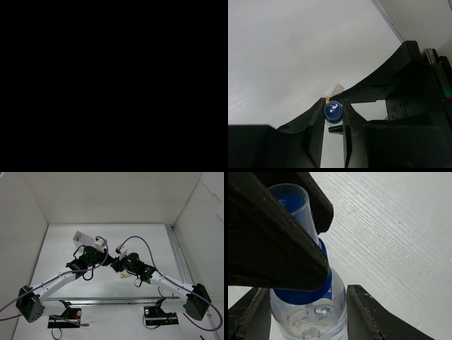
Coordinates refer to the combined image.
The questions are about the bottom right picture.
distance from camera to the spot at x=381, y=251: 0.335 meters
the spot at x=271, y=295 depth (from camera): 0.131 meters
3D dist the spot at x=231, y=207 to the spot at x=311, y=248: 0.027 meters
depth to the spot at x=311, y=248: 0.097 meters
the spot at x=418, y=231 distance from viewpoint: 0.338 meters
camera-to-spot at x=246, y=274 distance: 0.100 meters
3D distance between the spot at x=246, y=274 and the spot at x=400, y=191: 0.277 meters
3D distance between the spot at x=418, y=231 and the spot at x=271, y=295: 0.235 meters
